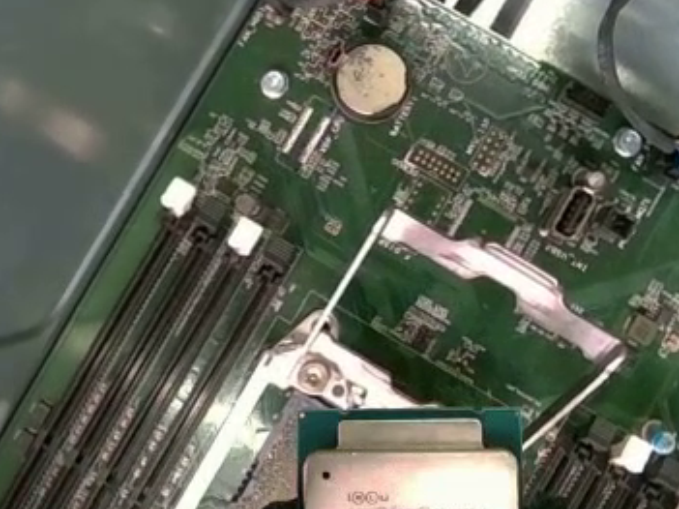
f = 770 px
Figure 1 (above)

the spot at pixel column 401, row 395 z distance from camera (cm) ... 20.8
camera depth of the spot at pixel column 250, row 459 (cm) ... 21.7
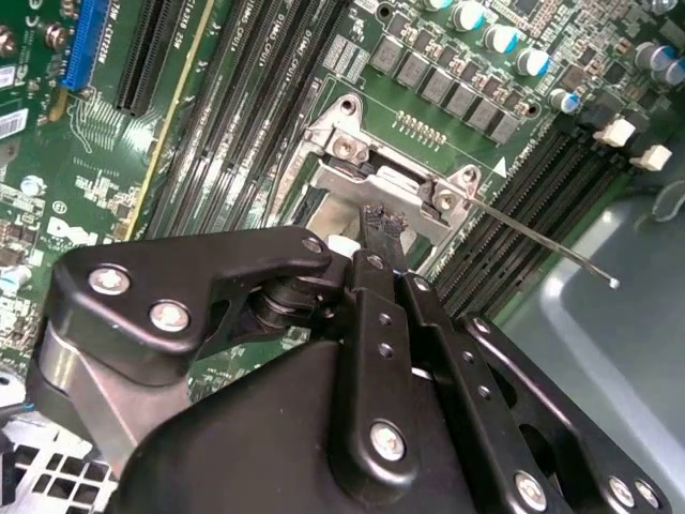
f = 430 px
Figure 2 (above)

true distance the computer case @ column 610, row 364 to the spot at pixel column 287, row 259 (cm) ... 13.1
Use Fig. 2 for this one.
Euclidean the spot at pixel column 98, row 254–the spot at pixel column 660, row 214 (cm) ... 18.7
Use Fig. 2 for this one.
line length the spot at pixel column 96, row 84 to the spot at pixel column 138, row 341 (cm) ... 12.0
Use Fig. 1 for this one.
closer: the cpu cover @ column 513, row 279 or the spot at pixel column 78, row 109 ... spot at pixel column 78, row 109
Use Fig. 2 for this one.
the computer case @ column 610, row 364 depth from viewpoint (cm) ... 15.7
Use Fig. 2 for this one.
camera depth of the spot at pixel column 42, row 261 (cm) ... 17.7
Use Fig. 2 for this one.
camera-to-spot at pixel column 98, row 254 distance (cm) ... 7.5
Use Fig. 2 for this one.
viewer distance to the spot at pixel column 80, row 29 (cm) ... 12.8
